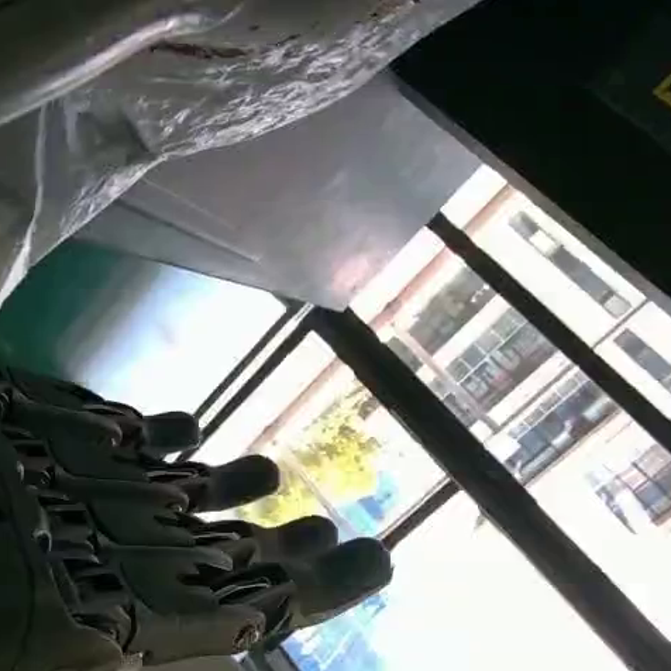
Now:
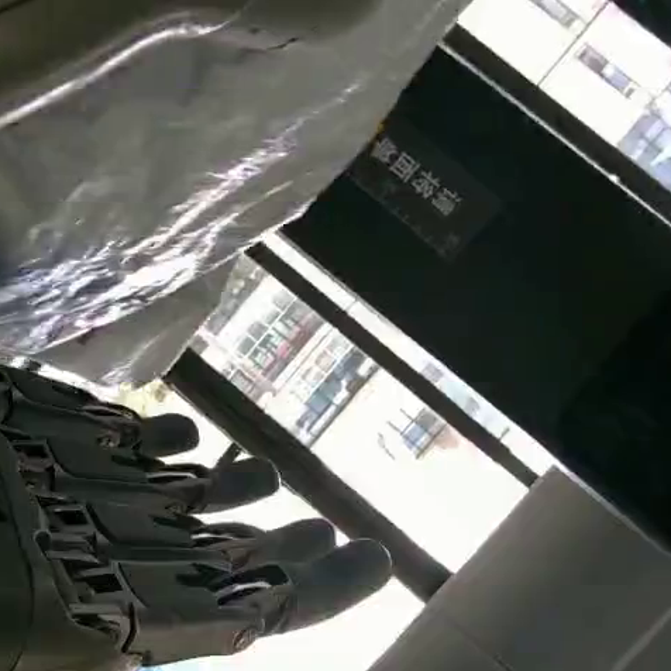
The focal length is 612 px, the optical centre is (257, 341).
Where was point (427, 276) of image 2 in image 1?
out of view
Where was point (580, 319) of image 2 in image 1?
out of view
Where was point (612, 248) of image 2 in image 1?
out of view
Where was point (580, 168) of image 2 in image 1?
out of view
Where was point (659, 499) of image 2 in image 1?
out of view
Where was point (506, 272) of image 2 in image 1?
out of view
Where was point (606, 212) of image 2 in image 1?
out of view
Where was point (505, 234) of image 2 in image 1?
out of view
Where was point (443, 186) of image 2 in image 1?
out of view
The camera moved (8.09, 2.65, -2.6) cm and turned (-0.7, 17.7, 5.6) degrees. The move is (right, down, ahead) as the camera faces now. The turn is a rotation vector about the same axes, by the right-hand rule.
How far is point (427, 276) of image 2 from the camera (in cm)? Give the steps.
Same point in image 1: out of view, so can't triangulate
Depth ≈ 35.2 cm
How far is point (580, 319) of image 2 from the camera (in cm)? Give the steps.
Same point in image 1: out of view, so can't triangulate
Depth ≈ 34.0 cm
